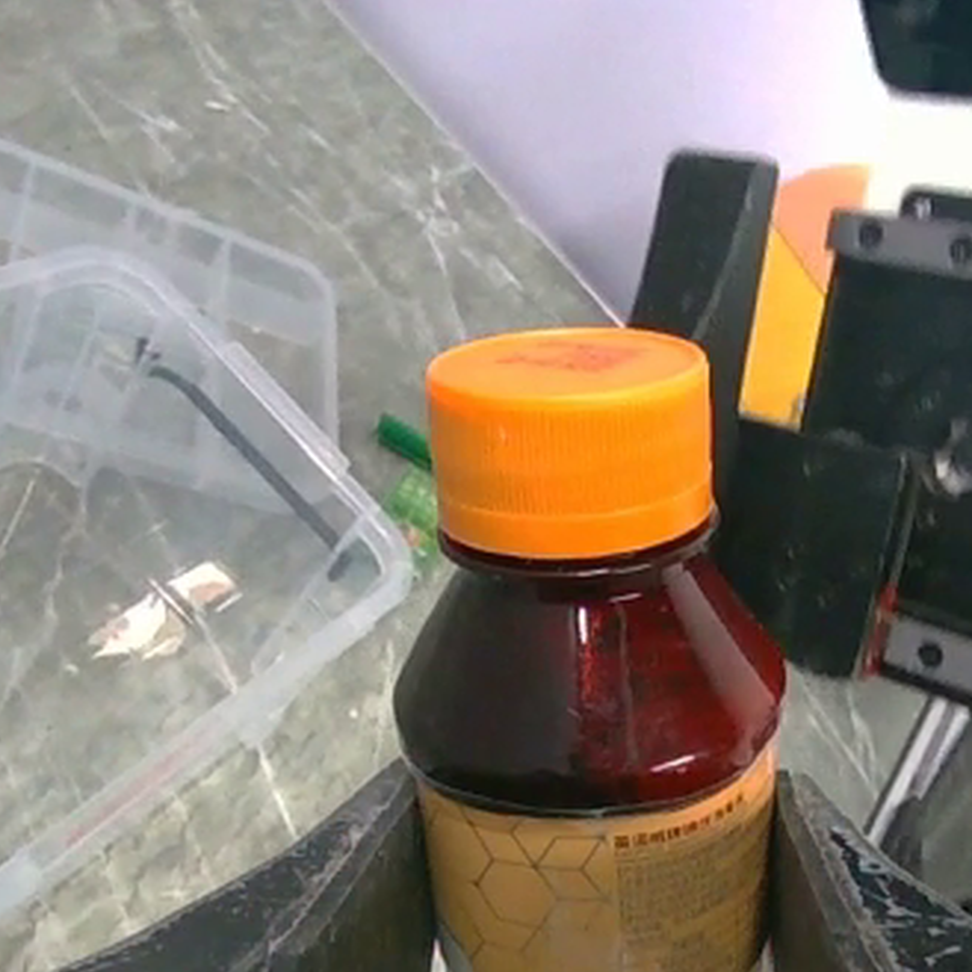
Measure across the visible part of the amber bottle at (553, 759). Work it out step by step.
Real span ≈ 3.8 cm
Endpoints: (409, 759), (772, 759)
Span in the image = 772 - 409 = 363 px
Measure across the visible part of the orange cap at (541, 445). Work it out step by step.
Real span ≈ 2.7 cm
Endpoints: (433, 451), (710, 437)
Span in the image = √((710 - 433)² + (451 - 437)²) = 277 px
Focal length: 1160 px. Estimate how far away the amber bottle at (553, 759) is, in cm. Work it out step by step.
Depth = focal length · real span / span in the image = 1160 · 3.8 / 363 = 12.1 cm
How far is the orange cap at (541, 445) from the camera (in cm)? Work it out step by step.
Depth = focal length · real span / span in the image = 1160 · 2.7 / 277 = 11.3 cm
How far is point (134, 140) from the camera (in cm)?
60.5
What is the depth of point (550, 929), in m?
0.123
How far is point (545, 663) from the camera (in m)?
0.113
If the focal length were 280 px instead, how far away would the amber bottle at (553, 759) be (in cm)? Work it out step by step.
Depth = focal length · real span / span in the image = 280 · 3.8 / 363 = 2.9 cm
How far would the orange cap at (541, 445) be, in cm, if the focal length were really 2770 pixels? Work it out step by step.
Depth = focal length · real span / span in the image = 2770 · 2.7 / 277 = 27.0 cm
